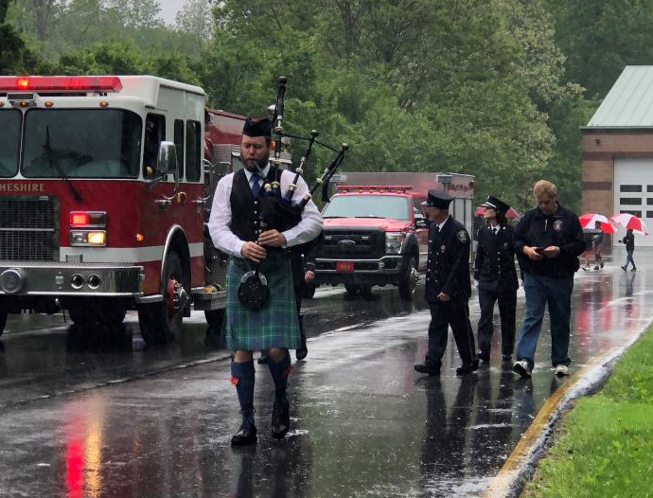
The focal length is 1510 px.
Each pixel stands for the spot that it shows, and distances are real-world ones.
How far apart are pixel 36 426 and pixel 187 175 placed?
8.26 m

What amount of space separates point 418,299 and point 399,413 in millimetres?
17315

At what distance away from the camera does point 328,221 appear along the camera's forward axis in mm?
30387

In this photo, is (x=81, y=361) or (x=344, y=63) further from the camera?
(x=344, y=63)

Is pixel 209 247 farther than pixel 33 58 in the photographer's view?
No

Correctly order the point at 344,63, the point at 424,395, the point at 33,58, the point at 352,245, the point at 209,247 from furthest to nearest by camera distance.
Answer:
1. the point at 344,63
2. the point at 33,58
3. the point at 352,245
4. the point at 209,247
5. the point at 424,395

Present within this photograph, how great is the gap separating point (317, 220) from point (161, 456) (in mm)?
1891

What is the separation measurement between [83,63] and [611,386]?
31892 millimetres

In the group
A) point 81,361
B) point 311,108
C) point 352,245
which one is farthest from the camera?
point 311,108

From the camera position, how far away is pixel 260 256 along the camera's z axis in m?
9.77

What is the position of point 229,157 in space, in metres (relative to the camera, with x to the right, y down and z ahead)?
(-1.33, -1.25, 20.63)

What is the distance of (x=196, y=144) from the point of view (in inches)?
754

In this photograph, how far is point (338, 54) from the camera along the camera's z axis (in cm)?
6748

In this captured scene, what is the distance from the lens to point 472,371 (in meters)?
15.3

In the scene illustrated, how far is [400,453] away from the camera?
10.1 meters

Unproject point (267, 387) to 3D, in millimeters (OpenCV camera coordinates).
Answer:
(-539, 1264, 13747)

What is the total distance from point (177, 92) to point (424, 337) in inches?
181

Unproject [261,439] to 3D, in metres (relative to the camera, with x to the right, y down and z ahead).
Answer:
(-0.45, 1.34, 10.57)

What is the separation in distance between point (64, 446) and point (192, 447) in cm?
86

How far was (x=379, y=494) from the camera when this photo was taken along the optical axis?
339 inches

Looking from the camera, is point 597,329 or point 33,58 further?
point 33,58

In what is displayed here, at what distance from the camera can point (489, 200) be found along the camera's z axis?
16.4m

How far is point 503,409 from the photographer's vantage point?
1257 centimetres
